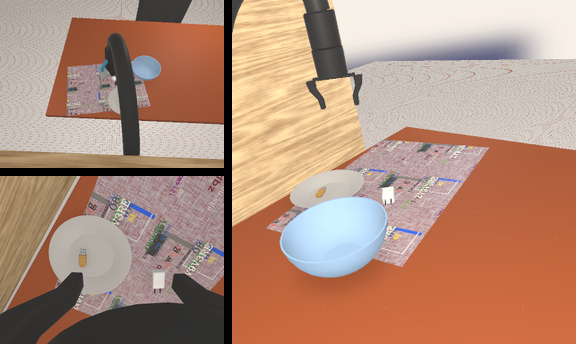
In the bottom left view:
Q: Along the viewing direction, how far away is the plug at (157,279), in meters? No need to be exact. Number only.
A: 0.30
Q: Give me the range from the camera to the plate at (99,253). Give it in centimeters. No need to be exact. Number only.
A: 30
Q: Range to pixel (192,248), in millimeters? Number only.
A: 291
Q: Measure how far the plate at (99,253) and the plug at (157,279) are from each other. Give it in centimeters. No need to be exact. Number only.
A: 14
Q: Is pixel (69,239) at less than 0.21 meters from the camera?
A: no
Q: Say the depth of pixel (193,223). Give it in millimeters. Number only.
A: 274
